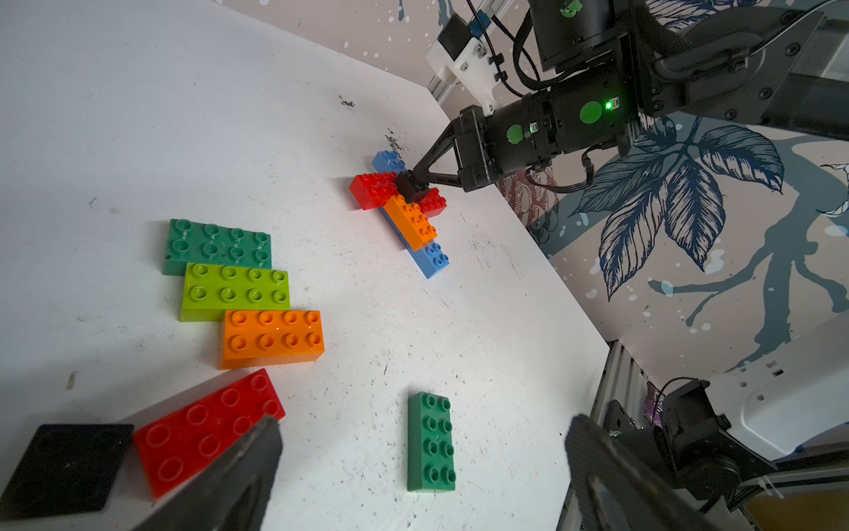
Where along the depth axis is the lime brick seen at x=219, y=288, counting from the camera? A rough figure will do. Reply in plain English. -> The lime brick seen at x=219, y=288 is at a depth of 0.20 meters.
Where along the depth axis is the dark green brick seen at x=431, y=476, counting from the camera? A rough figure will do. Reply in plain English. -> The dark green brick seen at x=431, y=476 is at a depth of 0.22 meters.
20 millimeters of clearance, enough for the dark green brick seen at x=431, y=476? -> No
